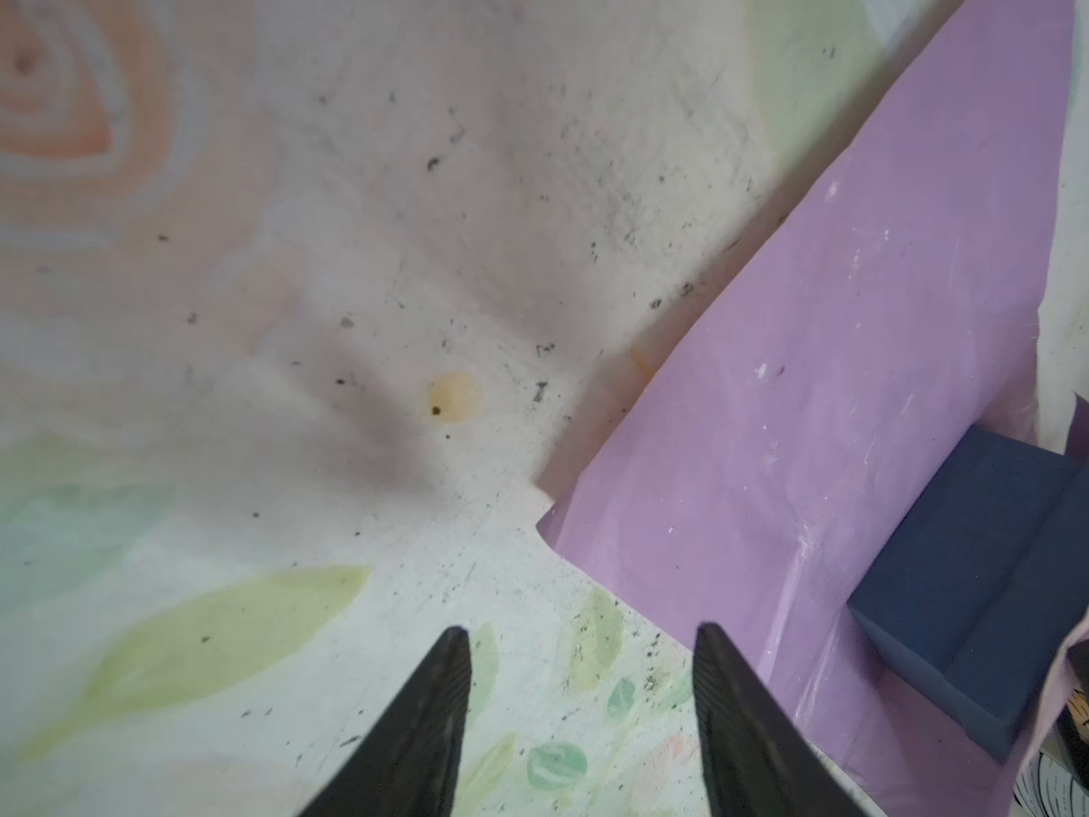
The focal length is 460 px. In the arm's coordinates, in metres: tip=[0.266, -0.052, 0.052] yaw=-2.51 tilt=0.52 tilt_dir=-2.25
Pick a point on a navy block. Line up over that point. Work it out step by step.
Navy block: at (994, 587)
Going straight down, the gripper lands at: (503, 534)
Error right in the picture ≈ 0.235 m
Error up in the picture ≈ -0.084 m
Picture right, in the arm's axes = (cos(yaw), sin(yaw)) = (cos(-2.51), sin(-2.51)) = (-0.807, -0.590)
Picture up, in the arm's axes = (-sin(yaw), cos(yaw)) = (0.590, -0.807)
Move = error right × picture right + error up × picture up = 0.235 × (-0.807, -0.590) + (-0.084) × (0.590, -0.807) = (-0.239, -0.071) m
Goal = tip + move = (0.266, -0.052) + (-0.239, -0.071) = (0.027, -0.123) m
Distance to move = √((-0.239)² + (-0.071)²) = 0.249 m
Lined up before moving (within 0.02 m)? 0.249 ≥ 0.02, so no
